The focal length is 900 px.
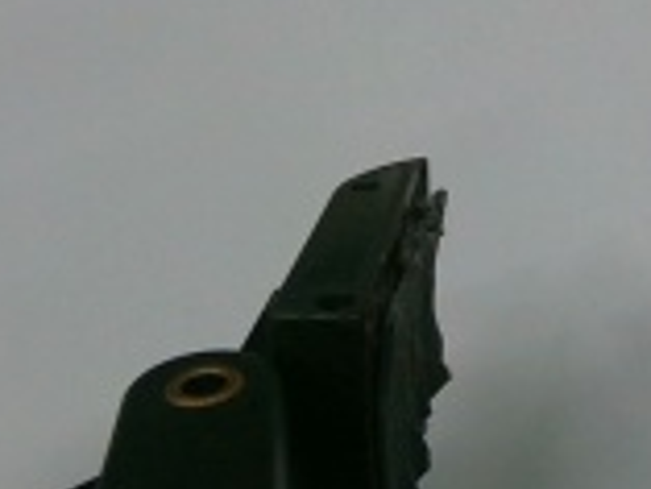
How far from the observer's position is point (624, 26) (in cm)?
20.7

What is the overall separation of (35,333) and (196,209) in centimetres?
4.0

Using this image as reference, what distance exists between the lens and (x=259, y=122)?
21.4 centimetres

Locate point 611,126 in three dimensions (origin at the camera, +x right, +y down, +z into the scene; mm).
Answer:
(63, -26, 191)

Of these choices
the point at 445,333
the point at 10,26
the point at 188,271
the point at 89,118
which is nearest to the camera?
the point at 445,333

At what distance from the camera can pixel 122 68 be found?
23.3 centimetres

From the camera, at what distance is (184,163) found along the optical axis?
0.21m

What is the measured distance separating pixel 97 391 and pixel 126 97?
7.7 centimetres

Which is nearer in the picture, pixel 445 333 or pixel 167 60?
pixel 445 333

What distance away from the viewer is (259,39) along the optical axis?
23.0 cm

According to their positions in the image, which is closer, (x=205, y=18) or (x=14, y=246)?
(x=14, y=246)

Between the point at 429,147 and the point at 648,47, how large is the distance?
5.8cm

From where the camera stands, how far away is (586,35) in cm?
20.8

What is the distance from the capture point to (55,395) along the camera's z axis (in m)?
0.18

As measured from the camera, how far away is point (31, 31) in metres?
0.25

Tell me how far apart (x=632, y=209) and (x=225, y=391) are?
12.6 centimetres

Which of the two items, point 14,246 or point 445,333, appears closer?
point 445,333

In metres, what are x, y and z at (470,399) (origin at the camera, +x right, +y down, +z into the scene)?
(0.027, 0.028, 0.163)

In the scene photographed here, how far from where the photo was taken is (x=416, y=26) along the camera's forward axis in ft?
0.72

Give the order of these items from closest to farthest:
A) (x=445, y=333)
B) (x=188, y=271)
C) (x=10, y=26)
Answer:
(x=445, y=333)
(x=188, y=271)
(x=10, y=26)

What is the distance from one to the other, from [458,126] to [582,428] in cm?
7.6

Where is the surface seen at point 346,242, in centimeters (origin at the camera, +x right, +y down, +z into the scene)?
(0.2, 0.0, 8.9)
